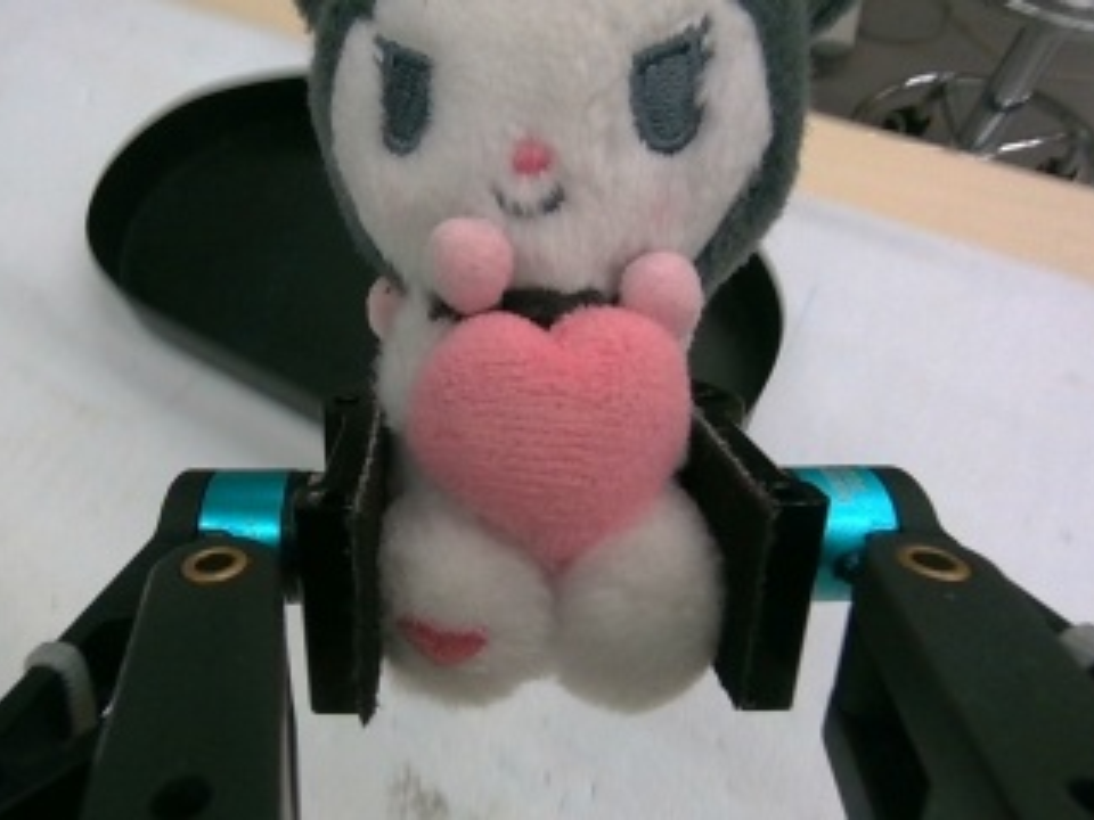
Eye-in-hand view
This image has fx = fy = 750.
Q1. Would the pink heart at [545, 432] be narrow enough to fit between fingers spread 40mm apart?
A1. Yes.

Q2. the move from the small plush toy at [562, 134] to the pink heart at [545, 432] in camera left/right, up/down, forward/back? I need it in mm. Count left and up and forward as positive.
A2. (+2, -30, +0)

